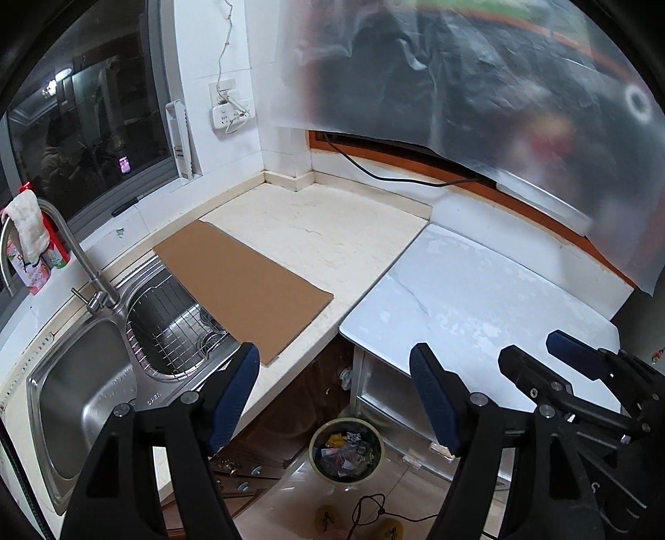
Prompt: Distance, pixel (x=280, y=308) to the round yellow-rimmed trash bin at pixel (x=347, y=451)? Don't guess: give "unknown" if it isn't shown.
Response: About 65.5 centimetres

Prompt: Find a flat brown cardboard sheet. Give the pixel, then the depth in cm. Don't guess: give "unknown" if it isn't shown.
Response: (x=245, y=287), 45.6 centimetres

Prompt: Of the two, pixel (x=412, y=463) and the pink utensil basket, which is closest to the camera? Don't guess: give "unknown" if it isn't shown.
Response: unknown

